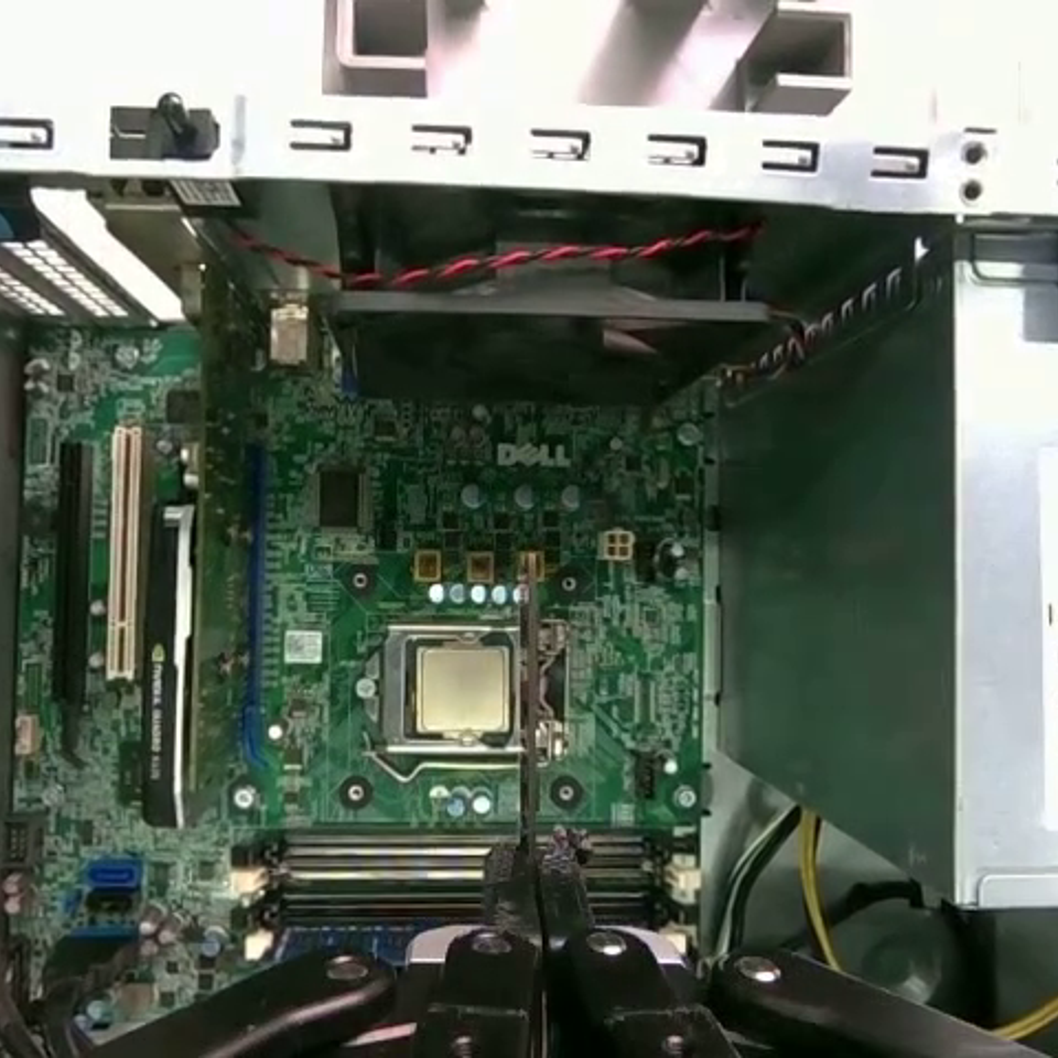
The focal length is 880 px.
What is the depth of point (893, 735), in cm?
20.3
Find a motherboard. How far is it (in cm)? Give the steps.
Location: (283, 567)
Opposite edges: (20, 651), (702, 693)
Size in pixels = sqrt((702 - 20)^2 + (693 - 651)^2) = 683 px
Actual size: about 24.3 cm
Distance from the camera = focal length * actual size / size in pixels = 880 * 24.3 / 683 = 31.3 cm
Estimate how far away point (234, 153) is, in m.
0.16
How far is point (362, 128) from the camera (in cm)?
15.9
